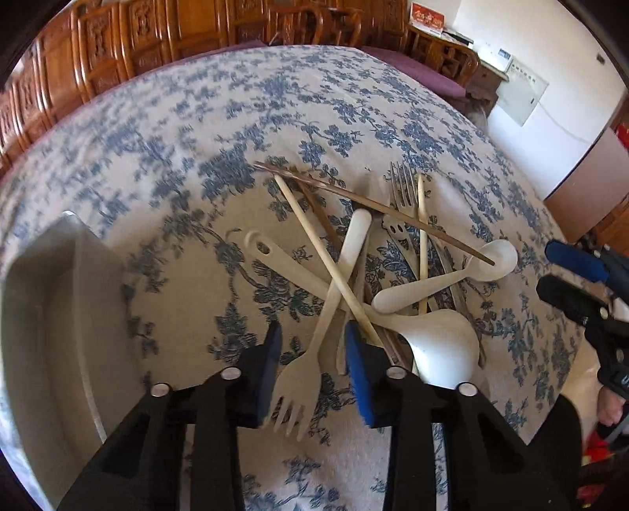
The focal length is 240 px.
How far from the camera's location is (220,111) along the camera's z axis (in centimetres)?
23.1

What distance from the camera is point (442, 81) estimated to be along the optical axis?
704 millimetres

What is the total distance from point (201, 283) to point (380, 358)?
0.116 m

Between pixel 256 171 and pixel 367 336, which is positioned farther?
pixel 256 171

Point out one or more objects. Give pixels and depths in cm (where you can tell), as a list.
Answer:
- metal fork (402, 188): 20.0 cm
- grey tray (51, 314)
- cream plastic fork (304, 365): 12.9 cm

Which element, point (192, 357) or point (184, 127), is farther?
point (184, 127)

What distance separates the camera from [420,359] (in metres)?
0.118

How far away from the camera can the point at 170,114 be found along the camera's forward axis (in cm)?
22.8

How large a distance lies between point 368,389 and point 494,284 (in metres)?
0.172

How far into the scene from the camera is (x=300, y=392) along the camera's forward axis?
122mm

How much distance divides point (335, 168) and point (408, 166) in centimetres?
8.1

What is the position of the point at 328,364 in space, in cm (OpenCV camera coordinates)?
(0.8, 5.6, 13.1)

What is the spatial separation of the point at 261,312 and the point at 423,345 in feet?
0.314

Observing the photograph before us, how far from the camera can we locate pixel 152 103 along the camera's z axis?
0.246 metres

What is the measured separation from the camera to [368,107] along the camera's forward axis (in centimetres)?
26.6

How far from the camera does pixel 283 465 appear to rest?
10.1cm

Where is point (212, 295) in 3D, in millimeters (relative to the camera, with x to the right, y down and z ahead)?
(-63, 18, 140)

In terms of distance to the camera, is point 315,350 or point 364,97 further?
point 364,97
